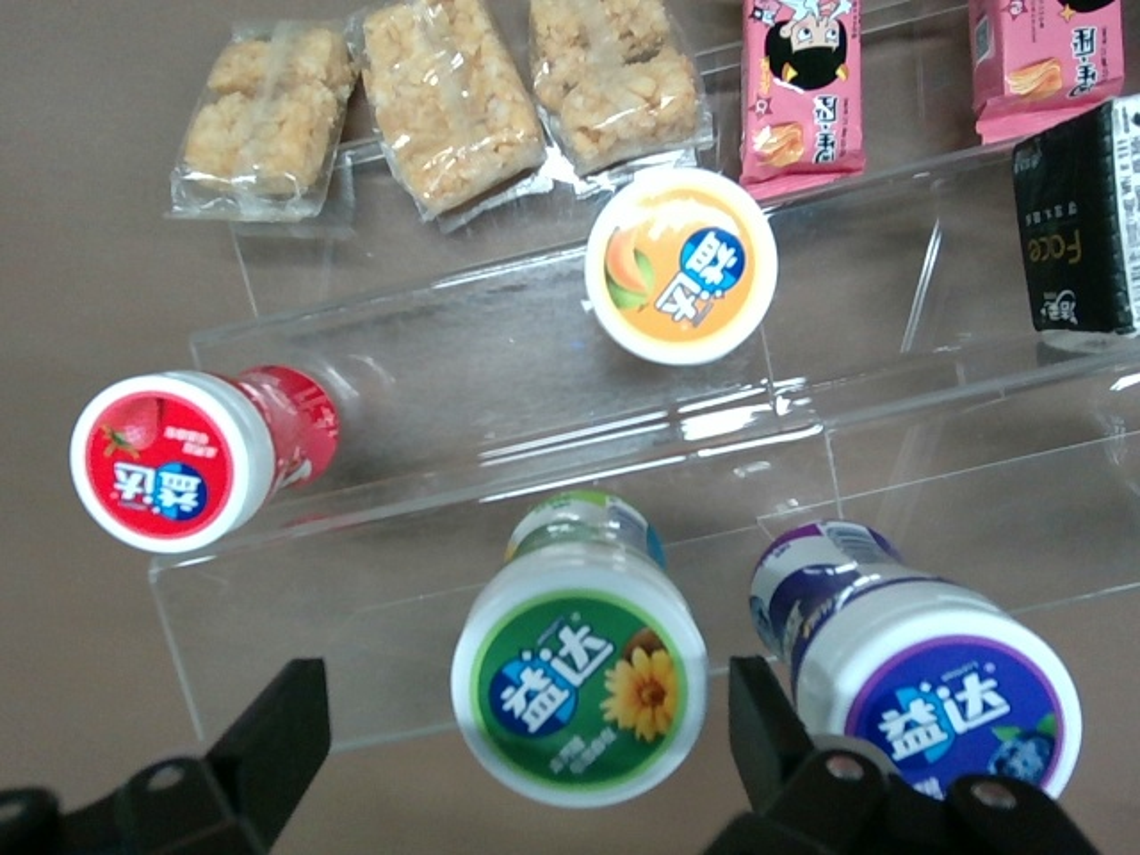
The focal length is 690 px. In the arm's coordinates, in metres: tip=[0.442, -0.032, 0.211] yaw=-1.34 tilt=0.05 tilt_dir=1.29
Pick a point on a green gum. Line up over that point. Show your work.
Green gum: at (578, 672)
Going straight down, the gripper lands at: (534, 664)
Offset right in the picture ~ 0.010 m
Offset up in the picture ~ 0.005 m
Picture right, in the arm's axes = (cos(yaw), sin(yaw)) = (cos(-1.34), sin(-1.34)) = (0.229, -0.973)
Picture up, in the arm's axes = (-sin(yaw), cos(yaw)) = (0.973, 0.229)
Move = offset right * picture right + offset up * picture up = 0.010 * (0.229, -0.973) + 0.005 * (0.973, 0.229) = (0.007, -0.009) m
Goal = tip + move = (0.442, -0.032) + (0.007, -0.009) = (0.449, -0.041) m
Length of the move = sqrt(0.007**2 + (-0.009)**2) = 0.011 m
Already lined up (within 0.02 m)? 0.011 < 0.02, so yes
